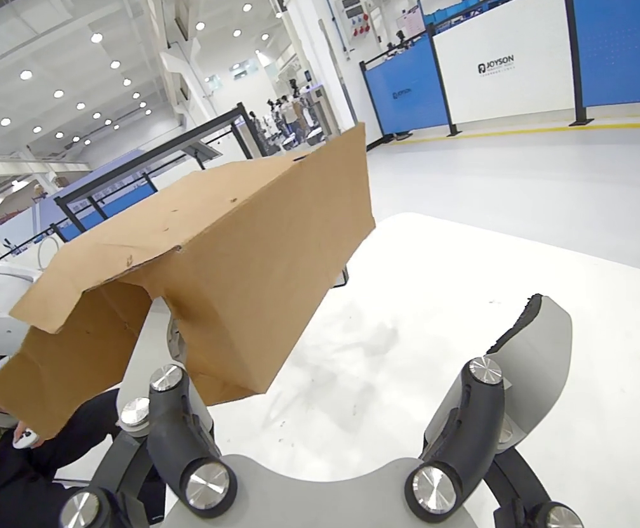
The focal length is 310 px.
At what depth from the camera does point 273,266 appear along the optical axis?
152 millimetres

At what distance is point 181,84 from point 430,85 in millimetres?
3641

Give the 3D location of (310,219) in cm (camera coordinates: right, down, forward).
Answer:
(-0.7, -2.6, 17.2)

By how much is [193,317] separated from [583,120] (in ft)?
9.148

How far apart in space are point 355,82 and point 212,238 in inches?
138.57

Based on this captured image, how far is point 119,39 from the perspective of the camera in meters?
4.167

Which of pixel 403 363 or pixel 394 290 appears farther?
pixel 394 290

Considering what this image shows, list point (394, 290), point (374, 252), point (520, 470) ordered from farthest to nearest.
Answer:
point (374, 252)
point (394, 290)
point (520, 470)

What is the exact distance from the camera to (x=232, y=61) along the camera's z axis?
4.489m

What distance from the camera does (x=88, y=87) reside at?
4.445 meters

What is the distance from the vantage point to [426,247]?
1.793 ft

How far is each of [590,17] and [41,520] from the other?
320.7cm

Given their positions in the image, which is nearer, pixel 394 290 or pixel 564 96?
pixel 394 290

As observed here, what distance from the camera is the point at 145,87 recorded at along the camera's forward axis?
4.764 meters

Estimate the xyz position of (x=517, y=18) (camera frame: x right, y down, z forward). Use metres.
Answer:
(1.362, -1.718, 1.944)

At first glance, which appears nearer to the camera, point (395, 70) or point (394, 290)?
point (394, 290)

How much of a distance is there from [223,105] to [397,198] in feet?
11.058

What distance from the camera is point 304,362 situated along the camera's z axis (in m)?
0.441

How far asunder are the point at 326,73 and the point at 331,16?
47.8 centimetres

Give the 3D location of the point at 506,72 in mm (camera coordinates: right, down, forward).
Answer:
(1420, -1483, 2201)

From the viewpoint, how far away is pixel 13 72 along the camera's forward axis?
3523 mm

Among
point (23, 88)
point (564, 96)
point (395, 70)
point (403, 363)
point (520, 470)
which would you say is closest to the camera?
point (520, 470)

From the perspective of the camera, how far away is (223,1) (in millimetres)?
4214
